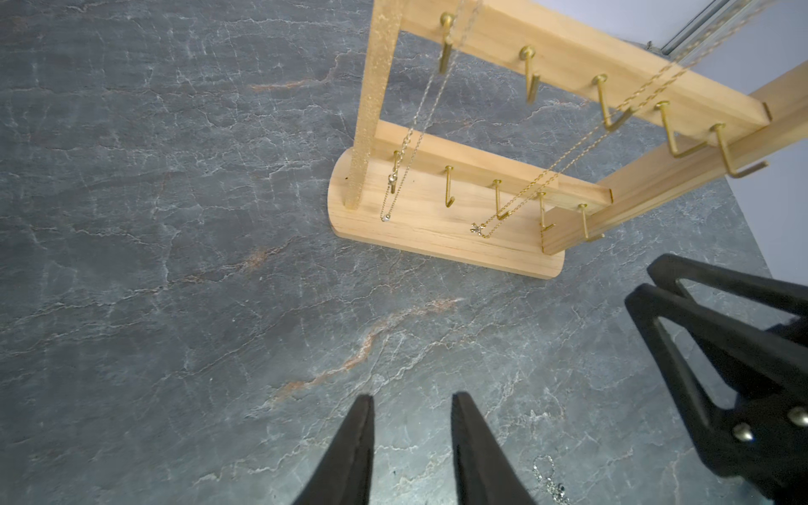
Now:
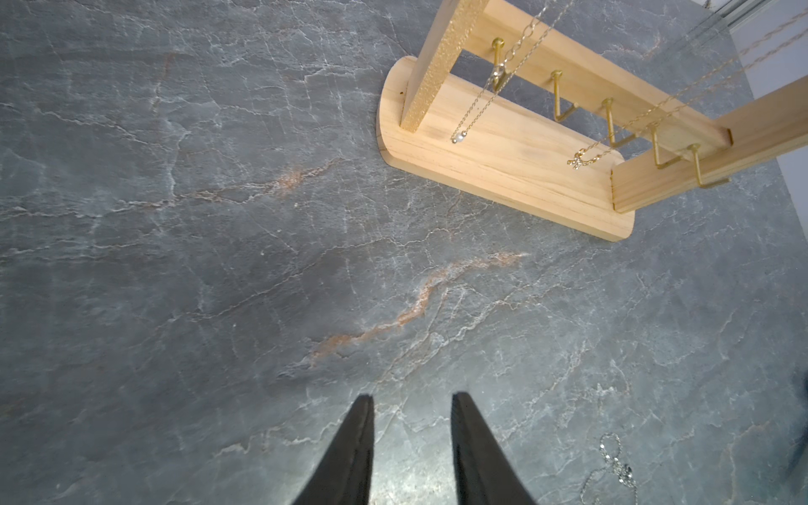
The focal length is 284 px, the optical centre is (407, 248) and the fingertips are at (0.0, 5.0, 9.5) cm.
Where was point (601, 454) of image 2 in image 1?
[534, 474]
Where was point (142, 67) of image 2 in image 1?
[146, 187]
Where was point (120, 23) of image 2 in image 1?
[131, 156]
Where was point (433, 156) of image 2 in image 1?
[373, 227]
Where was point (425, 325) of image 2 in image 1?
[368, 368]
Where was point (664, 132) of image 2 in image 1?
[553, 197]
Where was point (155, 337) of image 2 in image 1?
[151, 392]
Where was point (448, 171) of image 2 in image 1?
[386, 238]
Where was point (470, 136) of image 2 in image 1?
[404, 207]
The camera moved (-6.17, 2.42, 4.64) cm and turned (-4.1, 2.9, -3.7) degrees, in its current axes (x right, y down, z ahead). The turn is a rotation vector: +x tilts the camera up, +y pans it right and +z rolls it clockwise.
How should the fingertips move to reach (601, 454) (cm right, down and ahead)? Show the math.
Match in image 1: (534, 474)
Lens distortion: small
Corrected for the turn = (534, 474) rotated by (4.1, -2.9, 3.7) degrees = (498, 445)
Parallax in x = 498 − 601 = -103 px
Pixels from centre = 498 − 407 = 91 px
Depth = (focal length × move right − pixels from centre × move ahead) ÷ parallax = (284 × (-6.17) − 91 × 4.64) ÷ (-103) = (-1752.28 − 422.24) ÷ (-103) = -2174.52 ÷ (-103) = 21.1 cm
Right of the camera ≈ 14.5 cm
Down from the camera ≈ 14.3 cm
Offset = (right, down, depth) − fingertips = (14.5, 14.3, 21.1) − (0.0, 5.0, 9.5) = (14.5, 9.3, 11.6) cm
Between the fingers? no
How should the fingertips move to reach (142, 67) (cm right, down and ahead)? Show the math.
Match in image 1: (146, 187)
Lens distortion: small, but non-square pixels can throw off triangulation
Depth by eye ≈ 17.1 cm
Right of the camera ≈ -16.0 cm
Down from the camera ≈ -10.2 cm
Offset = (right, down, depth) − fingertips = (-16.0, -10.2, 17.1) − (0.0, 5.0, 9.5) = (-16.0, -15.2, 7.6) cm
Between the fingers? no
